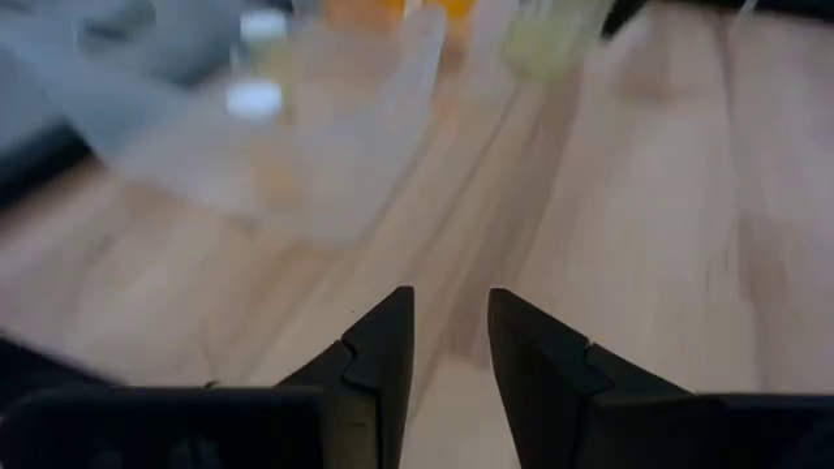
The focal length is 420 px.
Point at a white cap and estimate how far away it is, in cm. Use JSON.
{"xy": [262, 21], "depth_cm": 24.9}
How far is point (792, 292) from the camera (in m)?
0.223
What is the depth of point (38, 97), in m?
0.228
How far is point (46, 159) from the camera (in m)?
0.244
